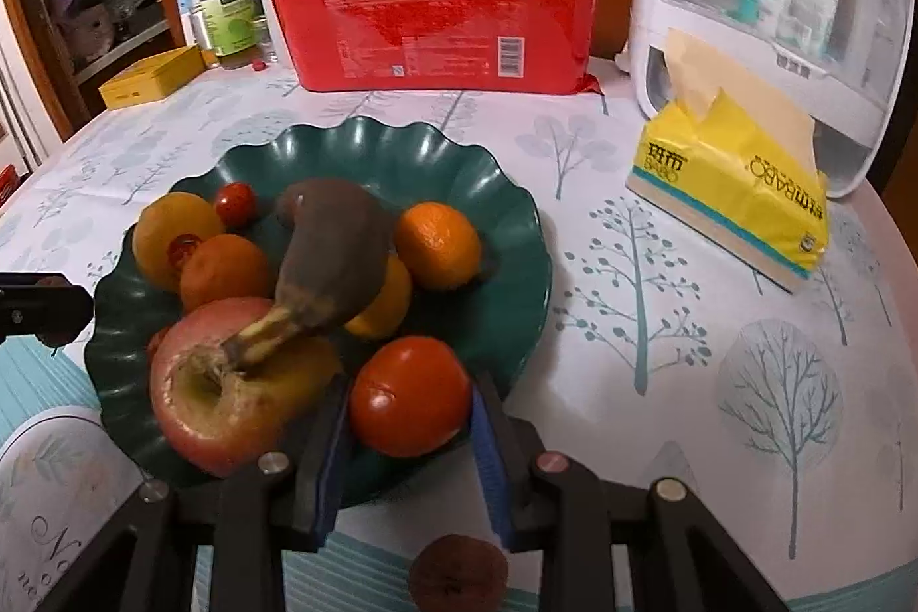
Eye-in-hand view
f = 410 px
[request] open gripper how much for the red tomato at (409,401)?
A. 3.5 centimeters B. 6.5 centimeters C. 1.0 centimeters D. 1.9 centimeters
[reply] A
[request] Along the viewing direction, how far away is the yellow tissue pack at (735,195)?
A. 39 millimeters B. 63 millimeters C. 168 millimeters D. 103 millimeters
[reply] C
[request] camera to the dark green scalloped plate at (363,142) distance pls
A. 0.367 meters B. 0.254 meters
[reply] B
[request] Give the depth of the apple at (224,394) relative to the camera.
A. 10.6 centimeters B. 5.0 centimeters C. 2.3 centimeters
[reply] A
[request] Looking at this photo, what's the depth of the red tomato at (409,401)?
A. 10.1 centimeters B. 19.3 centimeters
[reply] A
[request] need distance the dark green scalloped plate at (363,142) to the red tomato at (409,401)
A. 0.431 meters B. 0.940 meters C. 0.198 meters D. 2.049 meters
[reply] C
